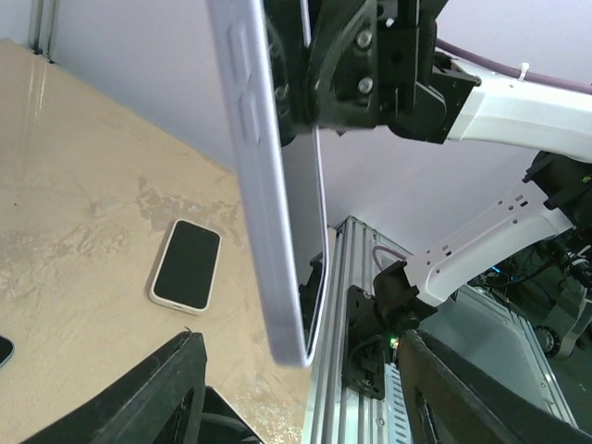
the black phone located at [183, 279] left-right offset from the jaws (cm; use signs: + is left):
15.4
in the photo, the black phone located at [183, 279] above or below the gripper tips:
above
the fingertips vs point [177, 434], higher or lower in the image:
higher
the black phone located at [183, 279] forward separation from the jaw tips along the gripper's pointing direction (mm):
325
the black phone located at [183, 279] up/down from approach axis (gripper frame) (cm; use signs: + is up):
-20.1
